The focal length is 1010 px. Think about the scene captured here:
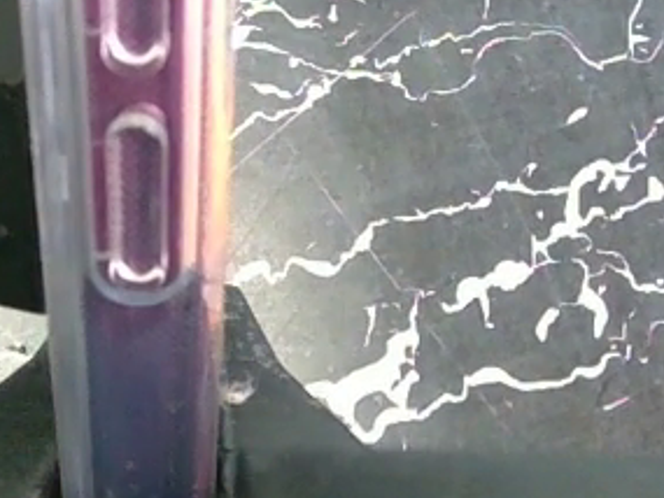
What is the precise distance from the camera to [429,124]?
0.30 meters

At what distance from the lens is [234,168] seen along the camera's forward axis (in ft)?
0.89

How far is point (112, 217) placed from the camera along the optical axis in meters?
0.06

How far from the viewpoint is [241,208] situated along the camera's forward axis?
27.0 cm

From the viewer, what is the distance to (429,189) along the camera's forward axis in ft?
0.99

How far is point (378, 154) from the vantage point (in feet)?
0.97

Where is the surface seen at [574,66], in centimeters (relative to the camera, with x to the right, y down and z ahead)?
(7.8, -6.0, 33.8)

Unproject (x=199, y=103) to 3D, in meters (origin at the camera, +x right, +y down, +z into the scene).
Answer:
(-0.008, -0.009, 0.059)

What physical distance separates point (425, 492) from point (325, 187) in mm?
250

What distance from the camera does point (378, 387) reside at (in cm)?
28.7

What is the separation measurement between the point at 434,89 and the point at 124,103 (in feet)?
0.84

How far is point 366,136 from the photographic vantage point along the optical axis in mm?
293

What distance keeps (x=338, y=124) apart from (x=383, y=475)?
0.843 ft

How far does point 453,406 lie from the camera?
29.9cm

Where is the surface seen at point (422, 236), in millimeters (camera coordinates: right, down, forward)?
(25, -4, 300)
